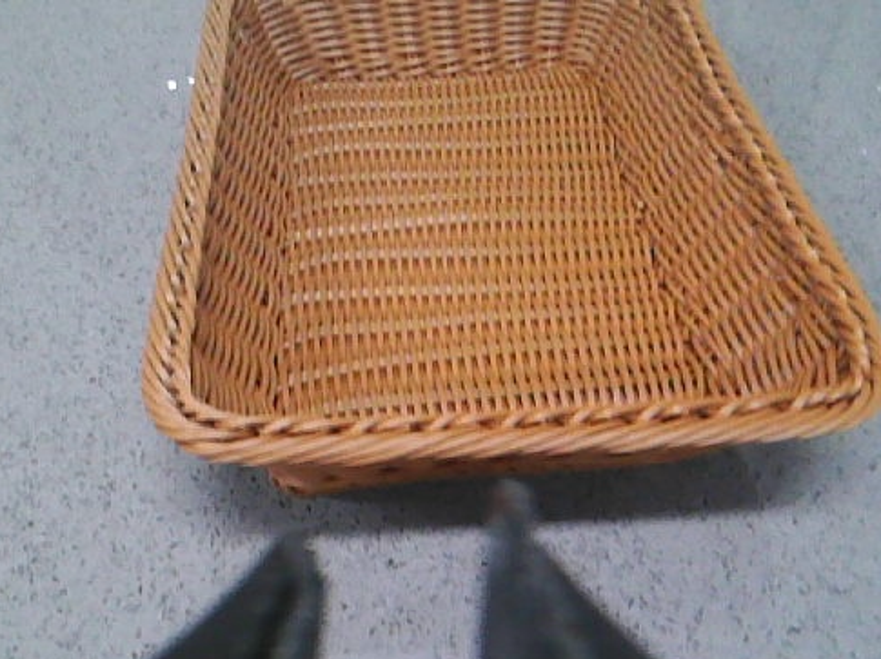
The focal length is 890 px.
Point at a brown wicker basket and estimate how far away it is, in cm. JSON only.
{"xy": [507, 238], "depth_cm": 41.3}
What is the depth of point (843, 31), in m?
0.573
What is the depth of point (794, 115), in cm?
50.6
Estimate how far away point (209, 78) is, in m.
0.403
